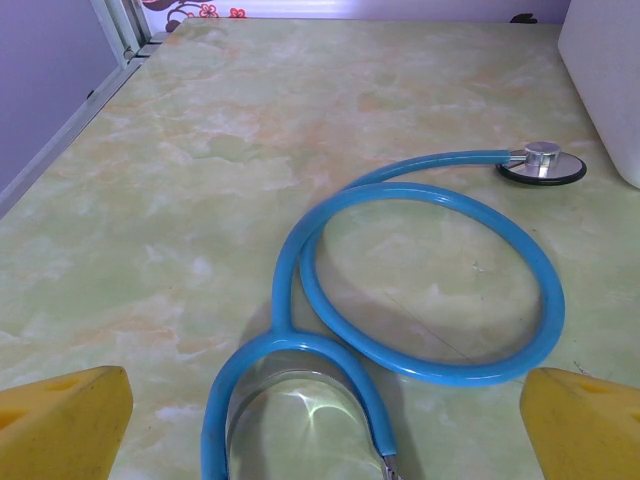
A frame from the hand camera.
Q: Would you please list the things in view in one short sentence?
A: There is a stethoscope on a marbled surface, two gripper fingers, a pale object at the right, and panels at the left and back.
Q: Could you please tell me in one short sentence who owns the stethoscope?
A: I'm sorry, but I can't tell from the photo who owns it.
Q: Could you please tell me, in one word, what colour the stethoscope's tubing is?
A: Blue
Q: Give me the side offset to the blue stethoscope at pixel <292, 270>, measured from the fingertips.
A: Relative to the jaws, the side-to-side position of the blue stethoscope at pixel <292, 270> is 1.6 centimeters left.
